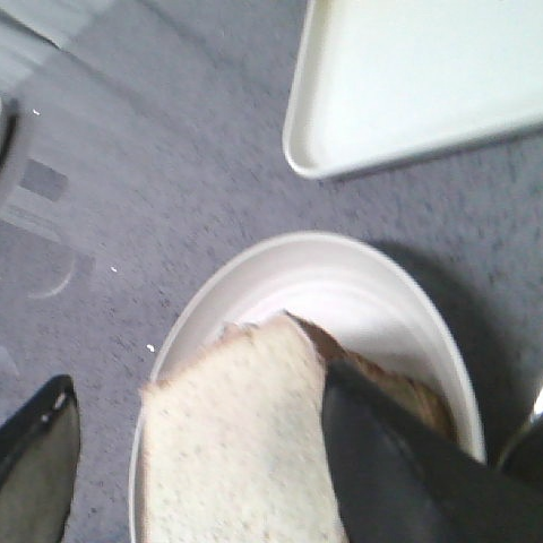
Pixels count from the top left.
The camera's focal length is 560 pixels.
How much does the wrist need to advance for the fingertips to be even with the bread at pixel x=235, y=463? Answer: 7.6 centimetres.
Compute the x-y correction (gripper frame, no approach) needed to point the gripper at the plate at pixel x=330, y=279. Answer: Move the gripper 6.2 centimetres right and 3.2 centimetres down.
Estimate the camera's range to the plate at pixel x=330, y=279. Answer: 26.6 centimetres from the camera.
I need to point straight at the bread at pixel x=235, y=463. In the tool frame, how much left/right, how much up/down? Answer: Aligning the claw with the bread at pixel x=235, y=463 in gripper coordinates takes 1.3 centimetres right and 7.8 centimetres down.
